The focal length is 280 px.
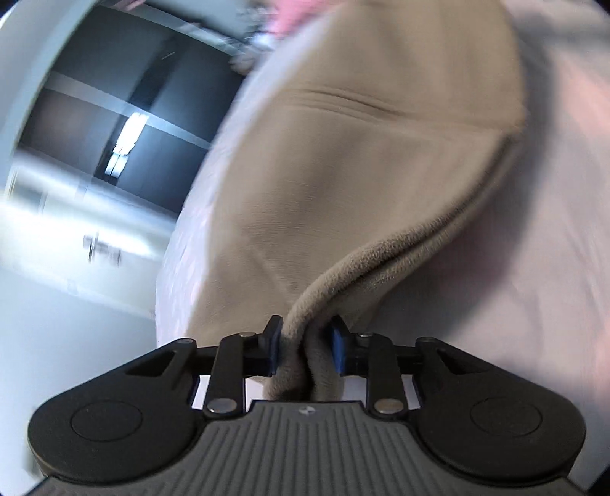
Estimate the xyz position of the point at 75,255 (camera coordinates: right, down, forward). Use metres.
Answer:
(-1.851, 0.005, 1.707)

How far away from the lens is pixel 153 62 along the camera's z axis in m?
1.75

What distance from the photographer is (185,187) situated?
7.507 feet

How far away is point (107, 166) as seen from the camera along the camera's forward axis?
1.91m

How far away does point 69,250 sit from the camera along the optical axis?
166.8cm

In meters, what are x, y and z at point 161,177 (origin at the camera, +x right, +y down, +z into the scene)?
(-1.263, -0.665, 2.169)

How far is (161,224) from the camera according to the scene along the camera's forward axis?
2.25m

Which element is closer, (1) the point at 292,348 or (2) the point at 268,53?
(1) the point at 292,348

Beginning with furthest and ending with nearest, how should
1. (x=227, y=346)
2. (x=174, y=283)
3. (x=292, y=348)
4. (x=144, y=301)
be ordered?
(x=144, y=301) → (x=174, y=283) → (x=292, y=348) → (x=227, y=346)

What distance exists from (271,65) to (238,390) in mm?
1140

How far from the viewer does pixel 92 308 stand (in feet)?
6.50

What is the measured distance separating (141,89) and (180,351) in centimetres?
261.4

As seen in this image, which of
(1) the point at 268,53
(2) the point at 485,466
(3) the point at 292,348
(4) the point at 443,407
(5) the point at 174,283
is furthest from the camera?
(1) the point at 268,53

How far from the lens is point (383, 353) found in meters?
0.09

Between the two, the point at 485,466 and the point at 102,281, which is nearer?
the point at 485,466

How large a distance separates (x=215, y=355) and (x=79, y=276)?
2608 mm

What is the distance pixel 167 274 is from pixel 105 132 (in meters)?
1.73

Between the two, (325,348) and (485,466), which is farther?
(325,348)

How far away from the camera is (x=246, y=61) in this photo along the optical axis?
68.82 inches

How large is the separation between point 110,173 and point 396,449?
2.65 m

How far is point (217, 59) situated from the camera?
1.98m

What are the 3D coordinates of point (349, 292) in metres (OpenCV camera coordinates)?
(0.018, 0.016, 0.117)

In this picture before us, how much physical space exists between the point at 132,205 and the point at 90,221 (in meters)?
0.42
